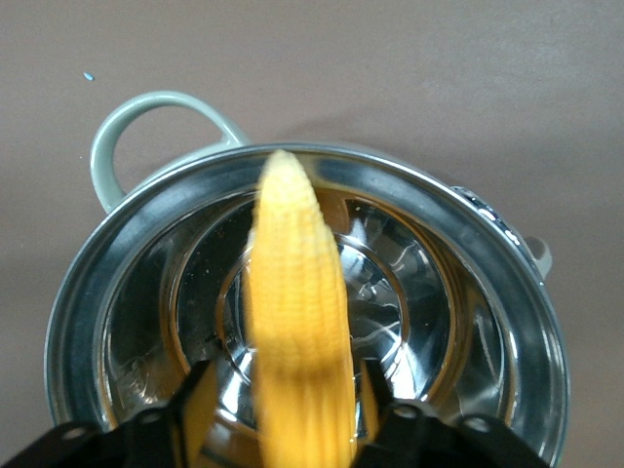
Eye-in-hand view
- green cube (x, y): not found
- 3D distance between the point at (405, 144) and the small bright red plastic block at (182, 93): no small bright red plastic block in this image
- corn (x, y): (298, 321)
